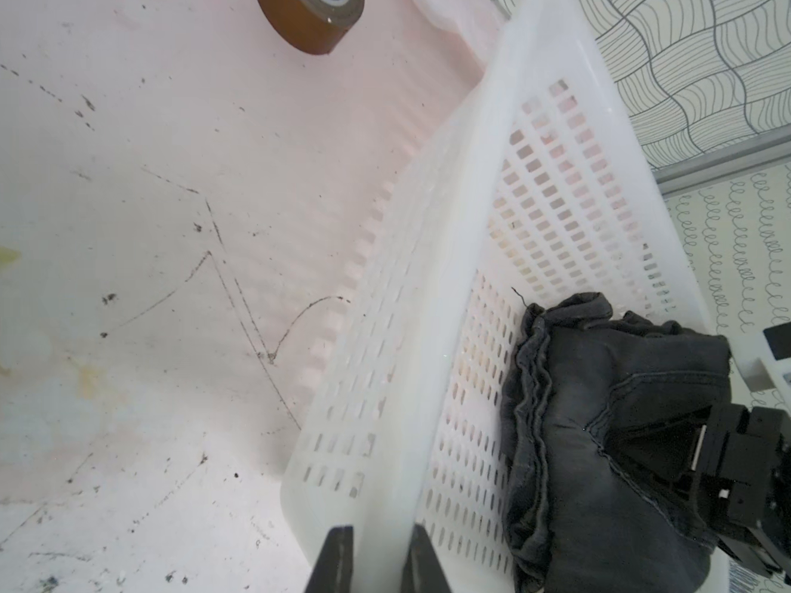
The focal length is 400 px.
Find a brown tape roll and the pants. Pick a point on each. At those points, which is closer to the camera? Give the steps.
Brown tape roll: at (308, 3), depth ≈ 20.4 cm
Pants: at (584, 501), depth ≈ 24.3 cm
Compare the depths: 20.4 < 24.3
Closer: brown tape roll
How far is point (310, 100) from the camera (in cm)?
22.7
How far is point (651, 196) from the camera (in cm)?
24.6
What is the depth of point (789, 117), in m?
0.501
